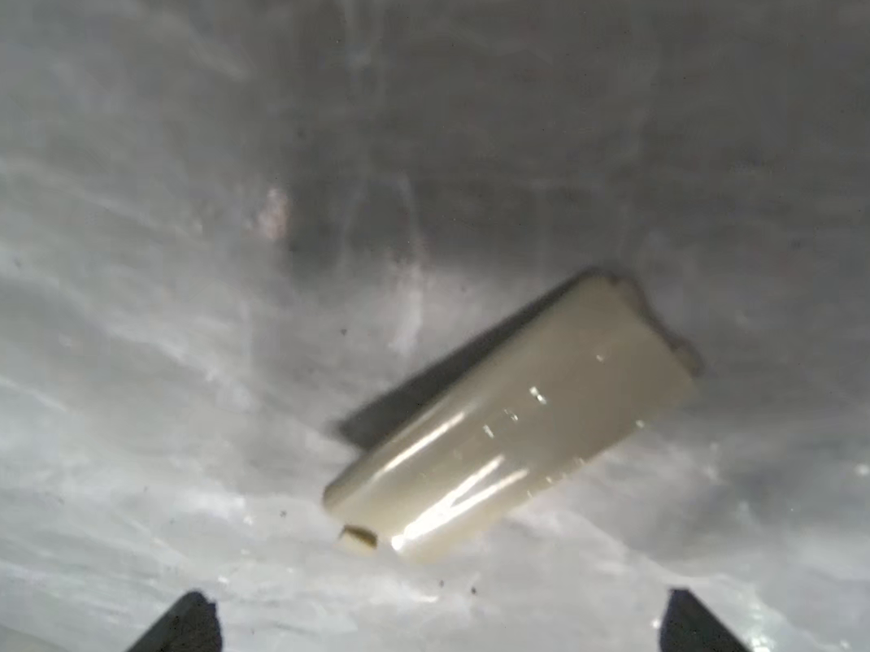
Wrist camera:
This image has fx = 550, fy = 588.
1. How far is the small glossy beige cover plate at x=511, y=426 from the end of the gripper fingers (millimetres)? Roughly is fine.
38 mm
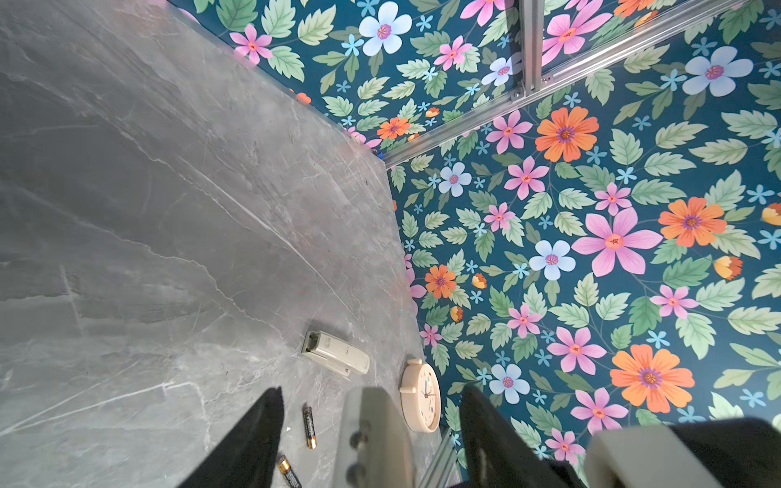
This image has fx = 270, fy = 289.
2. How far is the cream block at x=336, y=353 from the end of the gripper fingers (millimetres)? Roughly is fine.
293 mm
